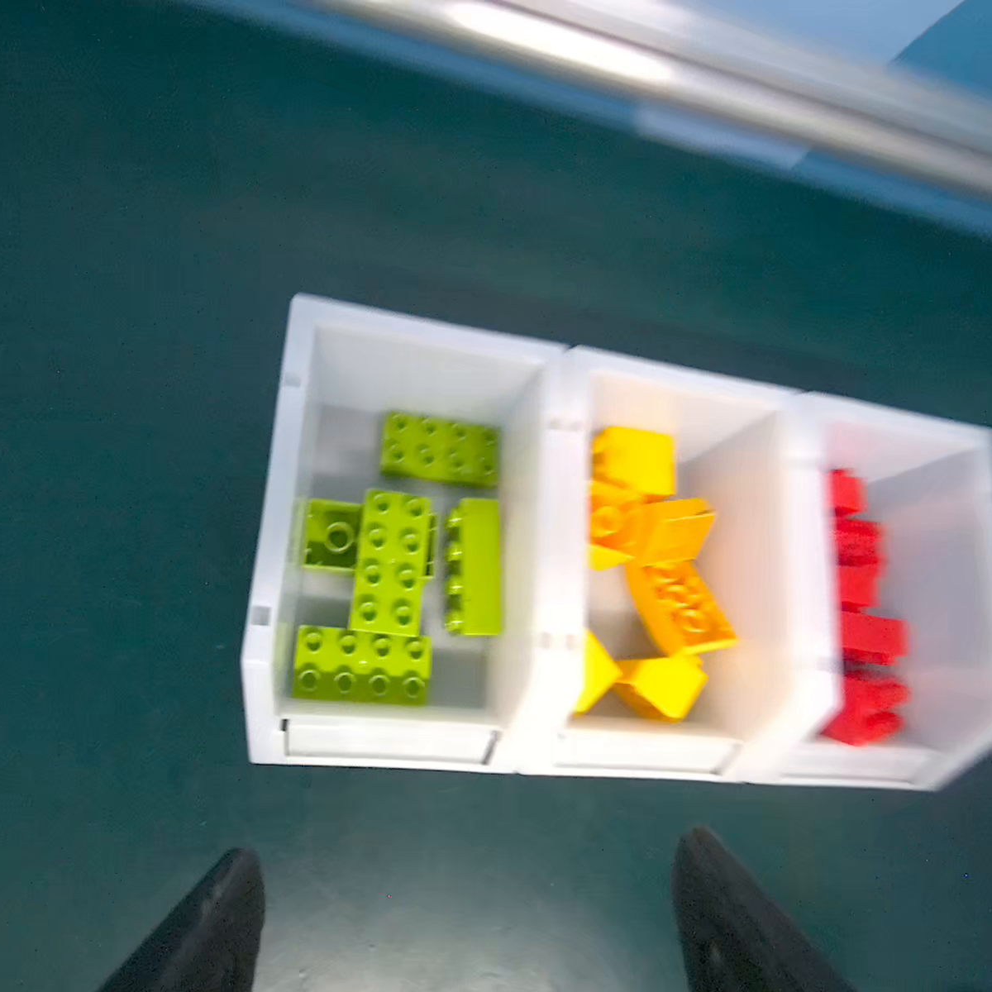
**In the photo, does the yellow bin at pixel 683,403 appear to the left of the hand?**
No

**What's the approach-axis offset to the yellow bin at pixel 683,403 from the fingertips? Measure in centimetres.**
About 20.7 cm

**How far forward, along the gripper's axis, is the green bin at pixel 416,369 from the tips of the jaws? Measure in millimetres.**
About 205 mm

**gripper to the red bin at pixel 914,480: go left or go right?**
Right

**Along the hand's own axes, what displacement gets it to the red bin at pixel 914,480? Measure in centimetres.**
Right: 26.1 cm, down: 2.2 cm, forward: 23.1 cm

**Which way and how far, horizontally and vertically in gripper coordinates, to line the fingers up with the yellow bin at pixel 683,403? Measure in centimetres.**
Right: 11.2 cm, up: 2.4 cm

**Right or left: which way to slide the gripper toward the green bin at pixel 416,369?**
Left

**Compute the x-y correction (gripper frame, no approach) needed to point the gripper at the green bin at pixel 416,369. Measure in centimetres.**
Left: 1.7 cm, up: 3.9 cm

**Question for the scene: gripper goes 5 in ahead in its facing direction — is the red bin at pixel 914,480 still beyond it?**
Yes

